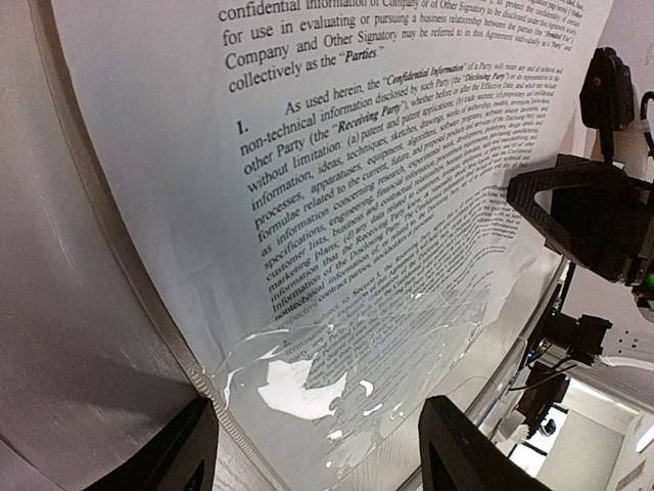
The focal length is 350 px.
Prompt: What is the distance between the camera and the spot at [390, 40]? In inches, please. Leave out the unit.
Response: 3.2

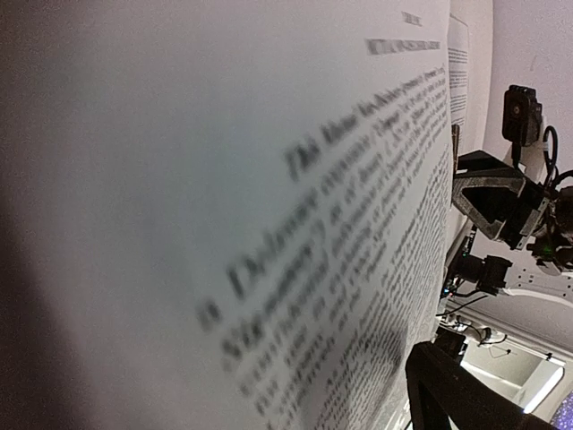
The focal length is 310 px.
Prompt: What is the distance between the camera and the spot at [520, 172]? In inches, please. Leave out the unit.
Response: 8.6

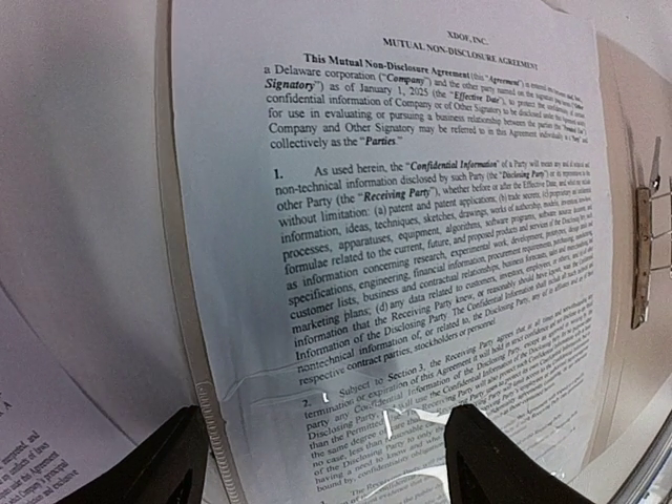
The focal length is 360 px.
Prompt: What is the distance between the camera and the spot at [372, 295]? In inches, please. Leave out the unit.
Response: 4.4

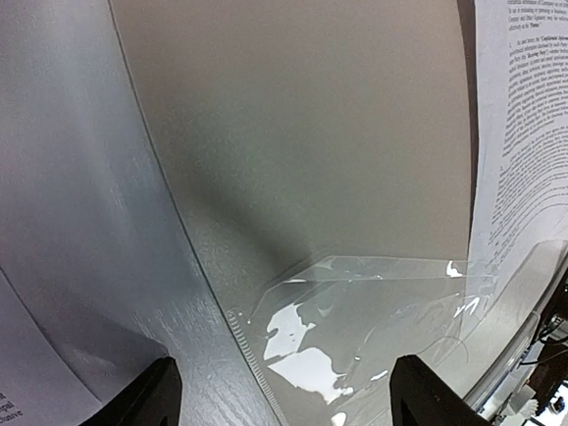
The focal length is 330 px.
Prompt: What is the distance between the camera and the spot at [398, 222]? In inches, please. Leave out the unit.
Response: 5.2

